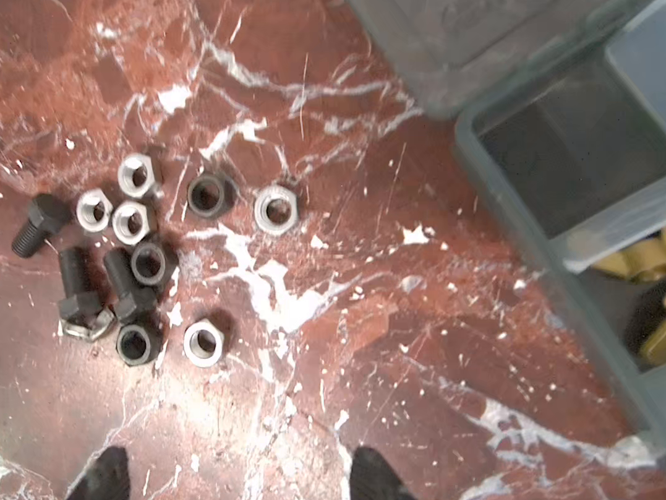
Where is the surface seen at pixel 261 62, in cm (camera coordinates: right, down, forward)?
(-4.2, -10.2, 23.7)

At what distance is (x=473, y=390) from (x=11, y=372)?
285 millimetres

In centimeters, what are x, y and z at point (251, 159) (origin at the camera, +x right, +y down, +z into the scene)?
(-4.8, -4.9, 23.8)

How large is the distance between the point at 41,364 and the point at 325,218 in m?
0.208

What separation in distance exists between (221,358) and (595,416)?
0.600 feet

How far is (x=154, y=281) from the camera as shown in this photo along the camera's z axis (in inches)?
8.99

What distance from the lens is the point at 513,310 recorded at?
23.2 centimetres

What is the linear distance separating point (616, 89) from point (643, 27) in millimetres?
40

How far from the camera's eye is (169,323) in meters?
0.242

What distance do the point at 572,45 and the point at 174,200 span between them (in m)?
0.198

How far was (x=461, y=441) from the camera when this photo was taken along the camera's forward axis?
9.25 inches

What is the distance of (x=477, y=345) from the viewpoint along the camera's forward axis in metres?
0.233

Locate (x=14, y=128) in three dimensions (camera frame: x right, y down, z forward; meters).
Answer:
(-0.221, -0.079, 0.248)

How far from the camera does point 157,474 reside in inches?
9.68

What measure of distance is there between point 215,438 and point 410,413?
0.361 ft

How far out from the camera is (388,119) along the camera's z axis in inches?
9.19

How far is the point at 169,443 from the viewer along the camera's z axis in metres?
0.244

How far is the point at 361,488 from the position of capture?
0.092 metres
